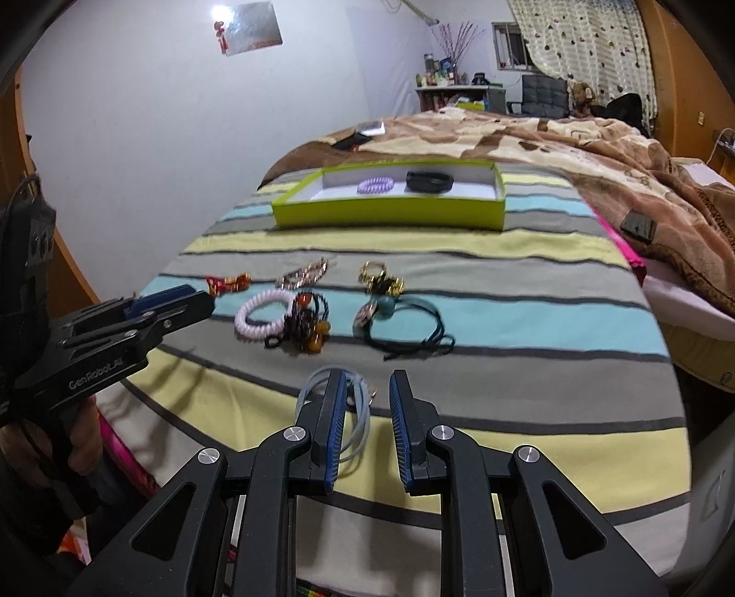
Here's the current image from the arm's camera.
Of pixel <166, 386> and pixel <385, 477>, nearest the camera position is pixel <385, 477>.
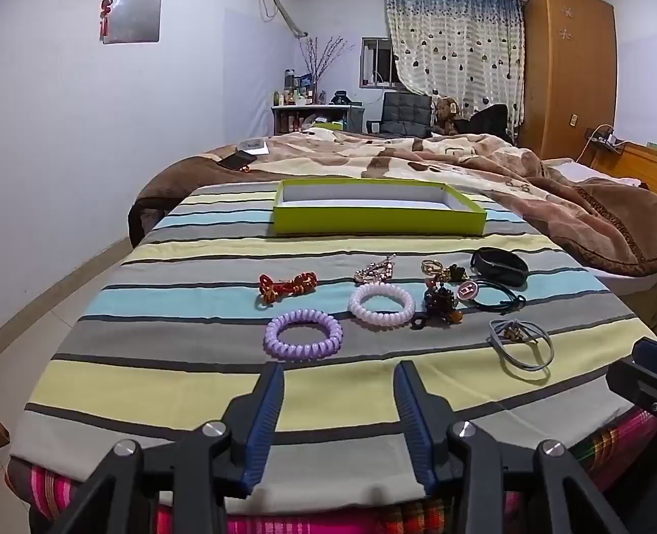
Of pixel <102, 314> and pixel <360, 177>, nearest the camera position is pixel <102, 314>.
